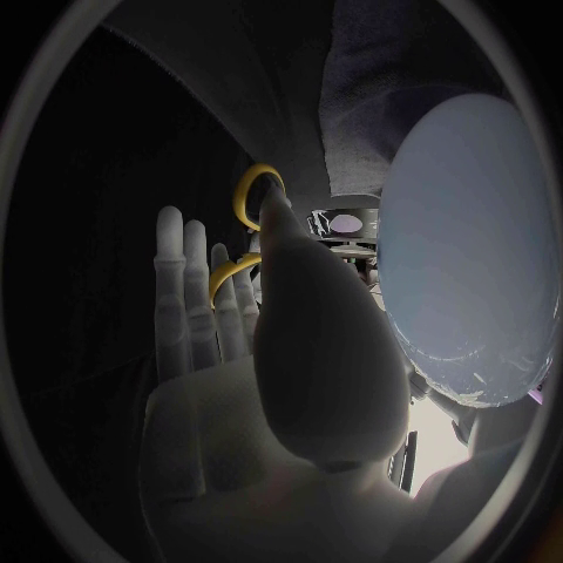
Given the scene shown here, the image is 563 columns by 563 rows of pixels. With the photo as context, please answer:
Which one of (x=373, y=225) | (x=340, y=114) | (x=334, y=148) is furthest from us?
(x=373, y=225)

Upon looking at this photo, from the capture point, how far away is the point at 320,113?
126 millimetres

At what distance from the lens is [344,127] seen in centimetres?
13.7

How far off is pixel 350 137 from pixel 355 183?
10.7 centimetres

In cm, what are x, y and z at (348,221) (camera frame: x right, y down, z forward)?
(20.2, -13.4, 40.3)

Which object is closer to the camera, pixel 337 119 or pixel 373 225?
pixel 337 119

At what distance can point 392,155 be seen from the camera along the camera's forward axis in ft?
0.497

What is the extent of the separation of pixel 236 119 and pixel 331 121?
0.358ft

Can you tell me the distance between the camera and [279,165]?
235 mm

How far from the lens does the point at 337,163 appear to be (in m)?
0.204

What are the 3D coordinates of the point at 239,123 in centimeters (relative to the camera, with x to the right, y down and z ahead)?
(-4.5, -15.4, 15.3)

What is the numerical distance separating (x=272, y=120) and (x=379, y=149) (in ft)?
0.453

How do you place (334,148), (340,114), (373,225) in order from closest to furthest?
(340,114)
(334,148)
(373,225)

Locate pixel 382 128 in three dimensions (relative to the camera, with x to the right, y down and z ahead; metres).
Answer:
(0.118, -0.136, 0.120)

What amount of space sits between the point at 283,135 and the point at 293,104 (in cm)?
4.7

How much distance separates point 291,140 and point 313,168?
68mm

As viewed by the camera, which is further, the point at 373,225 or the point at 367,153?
the point at 373,225

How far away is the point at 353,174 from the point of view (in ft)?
0.719

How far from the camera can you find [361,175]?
0.216 m

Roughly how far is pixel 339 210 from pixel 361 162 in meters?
0.187

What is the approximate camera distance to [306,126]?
0.496 feet

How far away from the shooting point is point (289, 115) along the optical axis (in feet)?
0.456
